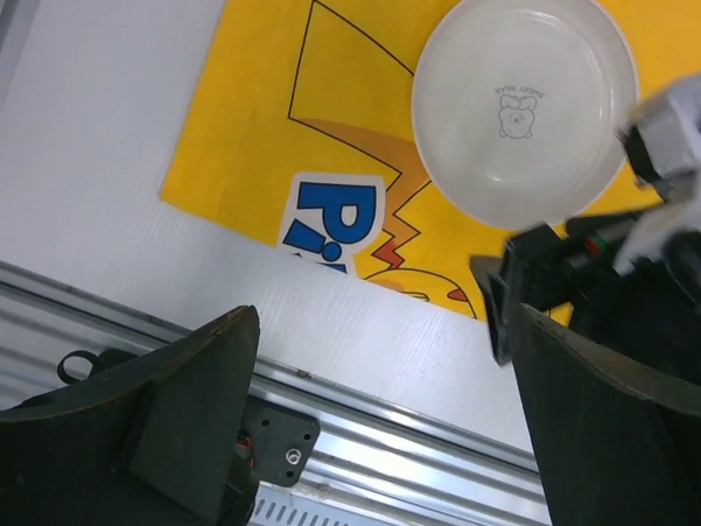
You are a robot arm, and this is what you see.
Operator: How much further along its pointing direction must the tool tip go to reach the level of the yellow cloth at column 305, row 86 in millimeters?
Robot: Approx. 254 millimetres.
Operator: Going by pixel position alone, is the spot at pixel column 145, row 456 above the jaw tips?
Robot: No.
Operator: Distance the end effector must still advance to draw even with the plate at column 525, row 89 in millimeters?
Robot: Approx. 279 millimetres.
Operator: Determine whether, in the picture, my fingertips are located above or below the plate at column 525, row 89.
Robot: Below.
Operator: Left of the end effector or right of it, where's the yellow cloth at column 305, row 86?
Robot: Left.
